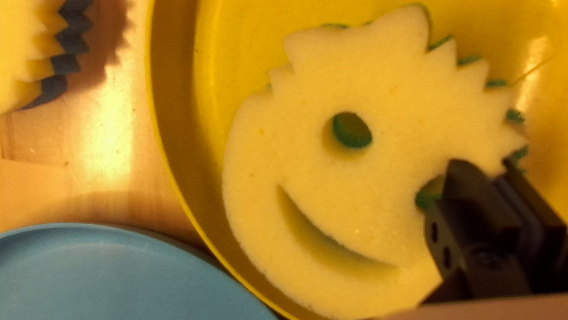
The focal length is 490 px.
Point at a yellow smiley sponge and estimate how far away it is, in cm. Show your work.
Pixel: (375, 110)
Edges: (278, 287), (438, 43)
Apparent span = √((438 − 278)² + (287 − 43)²) = 292 px
Actual span ≈ 9.4 cm
Distance = focal length × actual span / apparent span = 490 × 9.4 / 292 = 15.8 cm
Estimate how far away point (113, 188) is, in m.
0.26
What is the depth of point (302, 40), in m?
0.15
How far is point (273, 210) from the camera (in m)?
0.17
